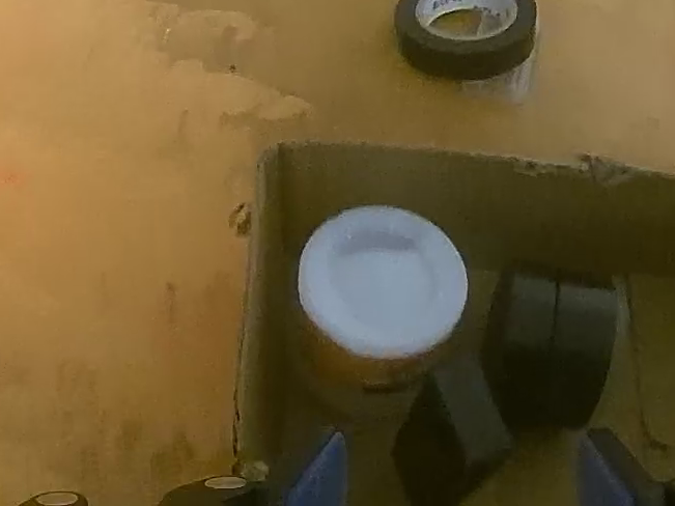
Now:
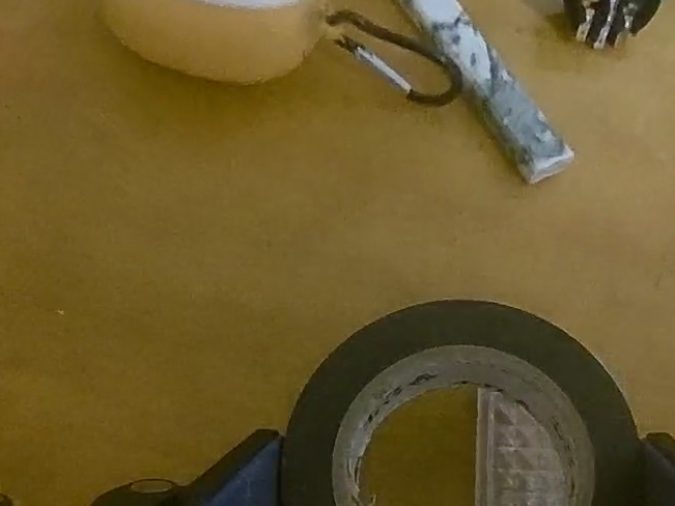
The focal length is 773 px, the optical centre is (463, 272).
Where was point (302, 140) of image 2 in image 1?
out of view
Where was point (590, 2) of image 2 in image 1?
out of view
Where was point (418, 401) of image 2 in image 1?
[452, 18]
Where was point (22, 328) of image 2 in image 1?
out of view
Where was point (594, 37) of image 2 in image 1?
out of view
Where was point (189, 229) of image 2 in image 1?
out of view
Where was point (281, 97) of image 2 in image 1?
out of view
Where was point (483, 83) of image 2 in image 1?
out of view
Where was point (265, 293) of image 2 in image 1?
out of view
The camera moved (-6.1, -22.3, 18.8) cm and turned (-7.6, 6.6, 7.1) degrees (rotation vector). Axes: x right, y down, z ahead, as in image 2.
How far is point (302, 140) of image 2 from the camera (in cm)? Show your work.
Same point in image 1: out of view, so can't triangulate
Estimated depth ≈ 22.2 cm
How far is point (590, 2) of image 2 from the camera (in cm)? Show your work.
Same point in image 1: out of view, so can't triangulate
Estimated depth ≈ 25.4 cm
